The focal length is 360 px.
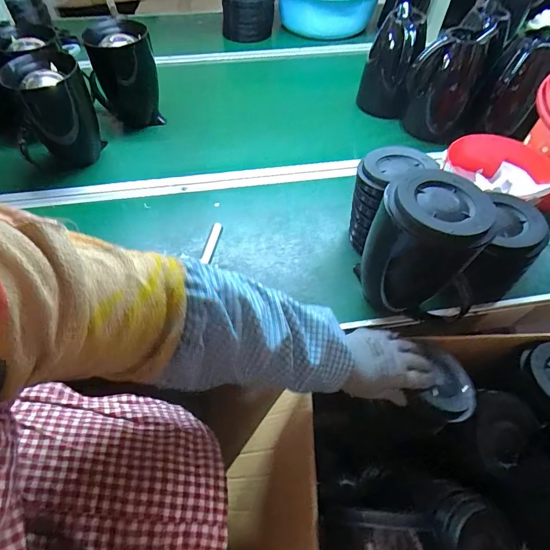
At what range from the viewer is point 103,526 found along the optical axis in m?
0.314

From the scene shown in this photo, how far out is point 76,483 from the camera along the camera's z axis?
0.325 meters

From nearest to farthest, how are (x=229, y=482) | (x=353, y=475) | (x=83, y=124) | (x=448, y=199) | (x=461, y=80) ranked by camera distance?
(x=448, y=199)
(x=229, y=482)
(x=353, y=475)
(x=83, y=124)
(x=461, y=80)

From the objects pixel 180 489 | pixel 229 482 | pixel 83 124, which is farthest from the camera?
pixel 83 124

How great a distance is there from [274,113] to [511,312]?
857mm

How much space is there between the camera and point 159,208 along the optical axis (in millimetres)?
656

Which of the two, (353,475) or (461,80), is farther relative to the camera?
(461,80)

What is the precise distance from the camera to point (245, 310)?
0.341 metres

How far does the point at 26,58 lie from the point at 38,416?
61.1 centimetres

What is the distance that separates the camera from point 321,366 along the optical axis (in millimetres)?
393

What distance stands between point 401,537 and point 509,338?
1.171ft

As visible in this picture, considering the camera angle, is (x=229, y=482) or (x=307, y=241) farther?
(x=307, y=241)

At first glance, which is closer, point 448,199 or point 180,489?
point 180,489

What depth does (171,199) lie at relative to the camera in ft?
2.167

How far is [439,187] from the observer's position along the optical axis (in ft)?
1.438

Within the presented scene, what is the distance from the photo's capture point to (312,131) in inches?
46.57

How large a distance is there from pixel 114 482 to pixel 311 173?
2.015 feet

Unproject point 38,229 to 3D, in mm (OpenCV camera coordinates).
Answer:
(-155, -30, 224)

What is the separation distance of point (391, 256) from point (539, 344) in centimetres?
31.5

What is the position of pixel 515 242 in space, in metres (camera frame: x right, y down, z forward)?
(0.321, -0.045, 0.496)

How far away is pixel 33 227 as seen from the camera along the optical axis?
0.223 meters

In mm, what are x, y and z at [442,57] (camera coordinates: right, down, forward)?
(341, -445, 730)

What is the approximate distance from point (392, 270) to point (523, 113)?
1.982ft
